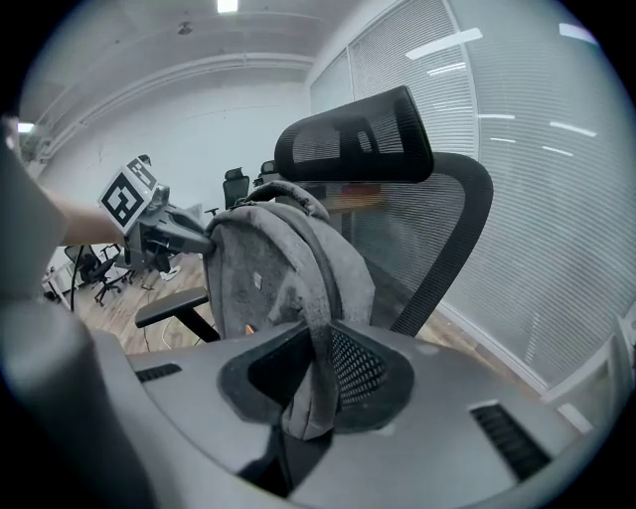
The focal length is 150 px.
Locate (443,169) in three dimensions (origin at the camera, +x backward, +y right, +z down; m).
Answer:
(-0.190, 0.204, -0.134)

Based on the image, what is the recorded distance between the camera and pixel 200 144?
1699 mm

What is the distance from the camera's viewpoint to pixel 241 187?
2000 mm

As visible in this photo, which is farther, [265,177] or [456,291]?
[265,177]

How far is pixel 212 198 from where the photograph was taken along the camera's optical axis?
210.0cm

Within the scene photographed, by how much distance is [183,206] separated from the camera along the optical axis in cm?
194.2

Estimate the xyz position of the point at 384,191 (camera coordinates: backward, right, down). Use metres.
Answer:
(-0.255, 0.117, -0.108)

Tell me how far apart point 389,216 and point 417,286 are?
13.1 centimetres

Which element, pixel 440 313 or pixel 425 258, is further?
pixel 440 313

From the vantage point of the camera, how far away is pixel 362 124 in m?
0.221

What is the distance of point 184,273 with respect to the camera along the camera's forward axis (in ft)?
5.211

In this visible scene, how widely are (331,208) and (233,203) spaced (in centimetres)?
229.4

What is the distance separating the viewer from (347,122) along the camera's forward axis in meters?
0.244

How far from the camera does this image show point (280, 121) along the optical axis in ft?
6.483

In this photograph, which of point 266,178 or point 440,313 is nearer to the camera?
point 440,313

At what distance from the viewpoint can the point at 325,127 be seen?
279 millimetres

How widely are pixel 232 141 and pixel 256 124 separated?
479 millimetres

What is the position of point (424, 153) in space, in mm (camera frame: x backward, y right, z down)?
(-147, 130, -121)

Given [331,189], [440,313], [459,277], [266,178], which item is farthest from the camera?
[266,178]

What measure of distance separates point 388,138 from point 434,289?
0.245 m

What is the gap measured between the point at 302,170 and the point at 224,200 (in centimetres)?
248.8

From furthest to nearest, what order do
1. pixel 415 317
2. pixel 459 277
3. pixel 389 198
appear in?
pixel 459 277 → pixel 389 198 → pixel 415 317

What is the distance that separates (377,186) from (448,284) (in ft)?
0.687
